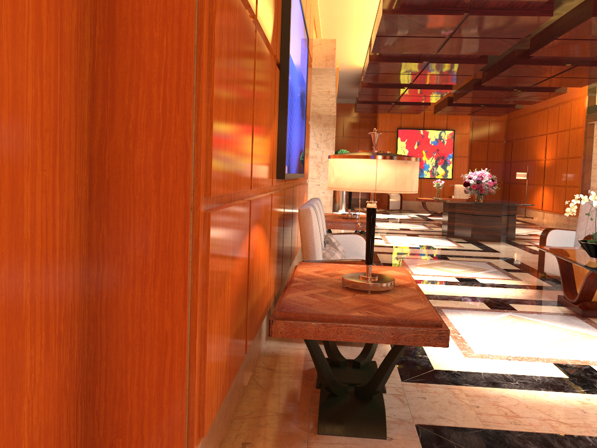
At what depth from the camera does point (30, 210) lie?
1315mm

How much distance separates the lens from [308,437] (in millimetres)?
2305

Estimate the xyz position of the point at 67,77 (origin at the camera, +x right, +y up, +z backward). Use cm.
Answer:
(-66, 36, -147)

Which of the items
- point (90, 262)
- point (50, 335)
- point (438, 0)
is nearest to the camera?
point (50, 335)

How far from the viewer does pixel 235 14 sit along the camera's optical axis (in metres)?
1.93

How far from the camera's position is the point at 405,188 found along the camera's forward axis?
7.94ft

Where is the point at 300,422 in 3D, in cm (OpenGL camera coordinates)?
(1, -104, -244)

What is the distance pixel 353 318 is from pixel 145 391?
856 millimetres

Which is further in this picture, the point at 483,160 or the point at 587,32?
the point at 483,160

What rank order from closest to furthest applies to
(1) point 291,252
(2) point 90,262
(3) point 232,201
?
(2) point 90,262 < (3) point 232,201 < (1) point 291,252

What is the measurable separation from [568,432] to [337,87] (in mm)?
12197

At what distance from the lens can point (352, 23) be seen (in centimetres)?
1025

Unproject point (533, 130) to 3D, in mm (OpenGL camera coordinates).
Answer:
(7874, 2440, -17292)

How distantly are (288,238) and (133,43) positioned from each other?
3064 mm

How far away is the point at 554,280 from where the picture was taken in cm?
617

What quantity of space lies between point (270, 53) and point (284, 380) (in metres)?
1.84

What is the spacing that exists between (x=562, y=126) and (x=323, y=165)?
7.25m

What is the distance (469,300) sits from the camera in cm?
503

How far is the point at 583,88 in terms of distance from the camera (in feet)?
45.6

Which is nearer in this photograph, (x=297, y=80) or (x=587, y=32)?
(x=297, y=80)

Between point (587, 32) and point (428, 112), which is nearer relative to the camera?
point (587, 32)

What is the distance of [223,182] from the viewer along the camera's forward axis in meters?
1.84

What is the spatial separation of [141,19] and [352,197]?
19341 mm
